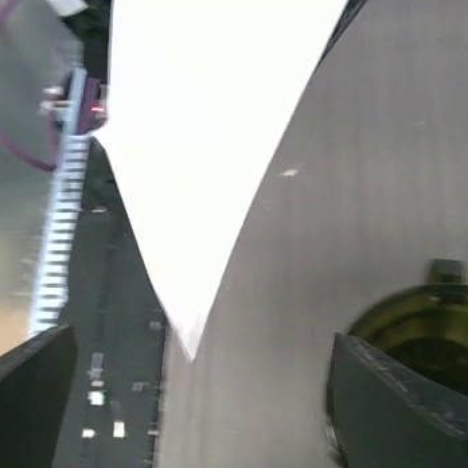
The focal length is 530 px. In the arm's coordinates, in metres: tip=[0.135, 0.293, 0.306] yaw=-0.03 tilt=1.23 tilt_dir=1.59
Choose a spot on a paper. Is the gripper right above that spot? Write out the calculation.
Paper: at (218, 41)
Spot straight below the gripper: (200, 345)
Error right in the picture ≈ 0.011 m
Error up in the picture ≈ 0.061 m
Picture right, in the arm's axes = (cos(yaw), sin(yaw)) = (cos(-0.03), sin(-0.03)) = (1.000, -0.030)
Picture up, in the arm's axes = (-sin(yaw), cos(yaw)) = (0.030, 1.000)
Move = error right × picture right + error up × picture up = 0.011 × (1.000, -0.030) + 0.061 × (0.030, 1.000) = (0.013, 0.061) m
New position = tip + move = (0.135, 0.293) + (0.013, 0.061) = (0.148, 0.354) m
Length of the move = √(0.013² + 0.061²) = 0.062 m
Lined up (within 0.02 m)? 0.062 ≥ 0.02, so no
